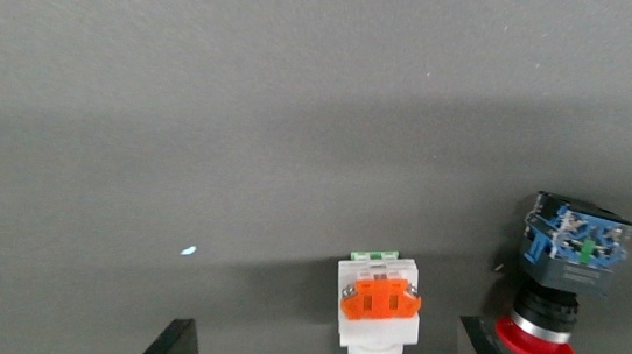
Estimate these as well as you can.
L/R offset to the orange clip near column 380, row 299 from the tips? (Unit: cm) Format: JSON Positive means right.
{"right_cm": 2.0}
